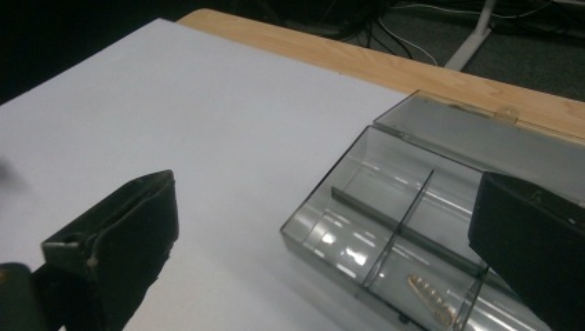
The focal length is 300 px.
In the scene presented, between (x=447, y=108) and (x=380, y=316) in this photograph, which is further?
(x=447, y=108)

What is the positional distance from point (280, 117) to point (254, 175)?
0.08 metres

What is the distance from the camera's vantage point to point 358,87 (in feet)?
1.19

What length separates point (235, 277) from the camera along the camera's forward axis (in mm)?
235

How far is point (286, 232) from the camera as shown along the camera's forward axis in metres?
0.21

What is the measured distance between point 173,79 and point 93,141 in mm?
133

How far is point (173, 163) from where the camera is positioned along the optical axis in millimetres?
320

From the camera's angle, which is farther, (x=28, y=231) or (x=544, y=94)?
(x=544, y=94)

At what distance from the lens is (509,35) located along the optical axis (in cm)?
134.7

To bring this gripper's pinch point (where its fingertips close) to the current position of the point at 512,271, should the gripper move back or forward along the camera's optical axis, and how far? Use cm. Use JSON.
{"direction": "back", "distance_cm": 3.9}

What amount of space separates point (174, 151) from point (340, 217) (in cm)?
19.7

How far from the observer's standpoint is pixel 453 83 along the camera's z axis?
374 millimetres

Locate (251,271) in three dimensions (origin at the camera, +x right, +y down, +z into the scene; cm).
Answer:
(-3.2, 8.4, 23.7)

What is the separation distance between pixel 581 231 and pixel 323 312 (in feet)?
0.60

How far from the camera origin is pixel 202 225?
26.8cm

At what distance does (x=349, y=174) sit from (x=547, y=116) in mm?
233

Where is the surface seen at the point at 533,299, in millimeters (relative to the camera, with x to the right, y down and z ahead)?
(56, 31, 69)

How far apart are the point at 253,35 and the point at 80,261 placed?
1.699 feet

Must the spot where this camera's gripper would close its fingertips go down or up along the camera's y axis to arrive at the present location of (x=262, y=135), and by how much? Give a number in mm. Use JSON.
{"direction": "up", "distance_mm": 39}

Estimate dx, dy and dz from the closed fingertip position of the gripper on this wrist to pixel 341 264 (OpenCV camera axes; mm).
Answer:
(29, 70, 118)

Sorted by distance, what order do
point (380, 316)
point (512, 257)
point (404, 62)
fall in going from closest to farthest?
point (512, 257) → point (380, 316) → point (404, 62)

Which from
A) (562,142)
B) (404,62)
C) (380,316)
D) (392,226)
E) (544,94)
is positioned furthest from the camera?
(404,62)

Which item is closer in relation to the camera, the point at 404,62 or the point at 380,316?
the point at 380,316

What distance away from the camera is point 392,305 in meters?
0.19

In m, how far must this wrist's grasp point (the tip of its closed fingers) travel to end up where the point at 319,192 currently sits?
0.12

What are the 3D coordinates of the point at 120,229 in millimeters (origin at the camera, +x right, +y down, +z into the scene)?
(-36, 13, 62)

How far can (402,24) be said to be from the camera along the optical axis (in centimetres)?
150.1
